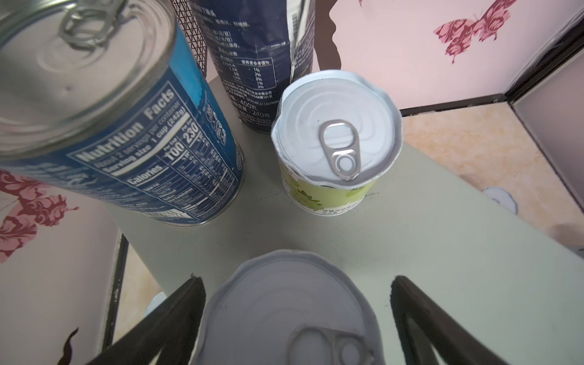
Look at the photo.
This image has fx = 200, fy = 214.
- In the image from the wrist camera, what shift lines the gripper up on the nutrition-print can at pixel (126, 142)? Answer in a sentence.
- Before approaching the nutrition-print can at pixel (126, 142), the arm must first move 5.9 centimeters left and 6.5 centimeters up.
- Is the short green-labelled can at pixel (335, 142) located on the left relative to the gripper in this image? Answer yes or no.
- No
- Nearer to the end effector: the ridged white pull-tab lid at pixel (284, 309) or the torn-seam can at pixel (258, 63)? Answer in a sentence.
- Between the torn-seam can at pixel (258, 63) and the ridged white pull-tab lid at pixel (284, 309), my fingertips are closest to the ridged white pull-tab lid.
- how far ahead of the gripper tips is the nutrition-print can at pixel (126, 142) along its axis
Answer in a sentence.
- In the gripper's forward direction, the gap from the tips to the nutrition-print can at pixel (126, 142) measures 0.8 centimeters.
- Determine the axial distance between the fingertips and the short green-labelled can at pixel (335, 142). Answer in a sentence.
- To be level with the short green-labelled can at pixel (335, 142), the gripper must still advance 4.8 centimeters.
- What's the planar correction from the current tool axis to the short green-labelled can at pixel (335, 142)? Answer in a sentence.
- The in-plane displacement from the gripper axis to the short green-labelled can at pixel (335, 142) amounts to 2.4 centimeters right and 5.1 centimeters up.
